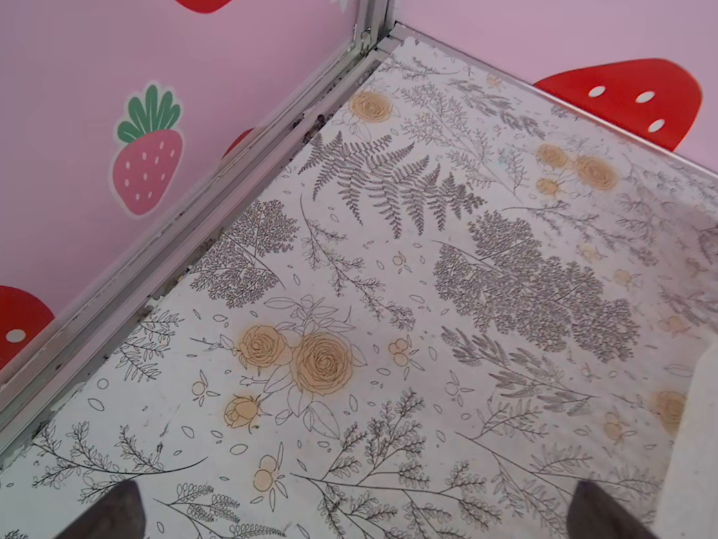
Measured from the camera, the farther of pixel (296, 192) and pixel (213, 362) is pixel (296, 192).
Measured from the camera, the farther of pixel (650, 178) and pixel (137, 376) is pixel (650, 178).
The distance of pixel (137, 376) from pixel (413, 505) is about 7 inches.
